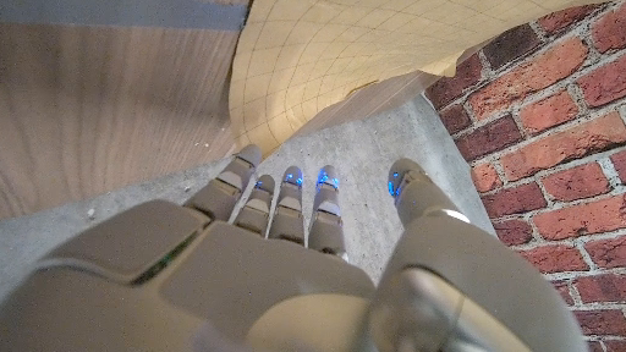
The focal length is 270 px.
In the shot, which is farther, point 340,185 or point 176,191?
point 340,185

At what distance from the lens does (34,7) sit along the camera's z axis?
3.95 inches

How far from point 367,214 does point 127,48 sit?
431 mm

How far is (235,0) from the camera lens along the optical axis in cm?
14.1

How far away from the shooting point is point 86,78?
0.457 feet

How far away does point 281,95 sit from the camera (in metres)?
0.25

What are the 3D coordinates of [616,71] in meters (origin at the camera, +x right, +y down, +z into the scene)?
(0.501, -0.159, 0.442)

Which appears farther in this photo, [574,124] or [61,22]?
[574,124]

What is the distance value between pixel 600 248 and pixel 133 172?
78.0 cm

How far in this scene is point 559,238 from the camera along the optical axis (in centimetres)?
55.4

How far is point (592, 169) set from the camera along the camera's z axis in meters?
0.49

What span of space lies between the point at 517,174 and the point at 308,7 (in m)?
0.60

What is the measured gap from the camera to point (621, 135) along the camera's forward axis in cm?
45.7

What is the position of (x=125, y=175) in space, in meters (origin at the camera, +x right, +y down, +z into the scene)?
(-0.178, 0.000, 0.260)

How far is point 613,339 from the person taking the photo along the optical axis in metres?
0.55

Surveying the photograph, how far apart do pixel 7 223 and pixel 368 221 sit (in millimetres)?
448

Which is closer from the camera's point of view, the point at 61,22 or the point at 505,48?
the point at 61,22
